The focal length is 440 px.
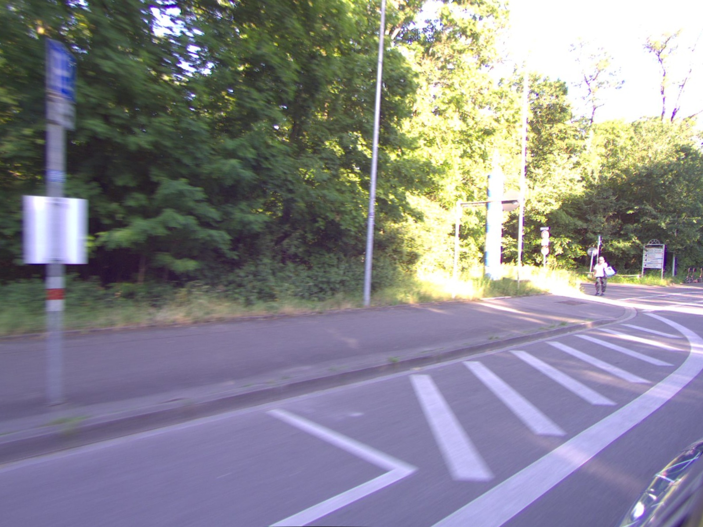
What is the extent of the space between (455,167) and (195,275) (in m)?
12.8

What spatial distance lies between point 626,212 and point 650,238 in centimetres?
485

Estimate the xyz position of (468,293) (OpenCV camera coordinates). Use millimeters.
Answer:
(3682, 904, 14177)

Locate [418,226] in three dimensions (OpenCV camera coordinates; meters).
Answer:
(2.61, -1.39, 17.33)

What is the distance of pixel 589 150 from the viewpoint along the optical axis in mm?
41695

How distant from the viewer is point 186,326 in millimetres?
7302

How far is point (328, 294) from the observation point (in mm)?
12541

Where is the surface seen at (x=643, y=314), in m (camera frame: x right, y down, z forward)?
(8.35, 1.41, 13.20)

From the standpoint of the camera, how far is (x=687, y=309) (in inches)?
575

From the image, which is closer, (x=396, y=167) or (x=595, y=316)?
(x=595, y=316)

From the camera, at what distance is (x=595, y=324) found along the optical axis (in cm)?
1107

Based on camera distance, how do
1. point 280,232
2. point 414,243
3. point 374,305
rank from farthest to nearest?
1. point 414,243
2. point 280,232
3. point 374,305

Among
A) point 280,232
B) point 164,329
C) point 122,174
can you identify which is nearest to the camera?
point 164,329

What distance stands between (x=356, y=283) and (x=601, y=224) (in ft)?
83.5

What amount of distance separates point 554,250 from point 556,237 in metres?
1.54

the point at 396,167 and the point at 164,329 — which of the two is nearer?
the point at 164,329

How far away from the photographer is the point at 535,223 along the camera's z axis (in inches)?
1336

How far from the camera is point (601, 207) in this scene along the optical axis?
108ft

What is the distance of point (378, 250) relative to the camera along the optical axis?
52.5 ft

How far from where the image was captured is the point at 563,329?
10.0 meters

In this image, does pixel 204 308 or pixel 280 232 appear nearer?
pixel 204 308

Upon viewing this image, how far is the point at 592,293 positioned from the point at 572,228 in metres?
14.4

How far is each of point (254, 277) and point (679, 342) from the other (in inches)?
360
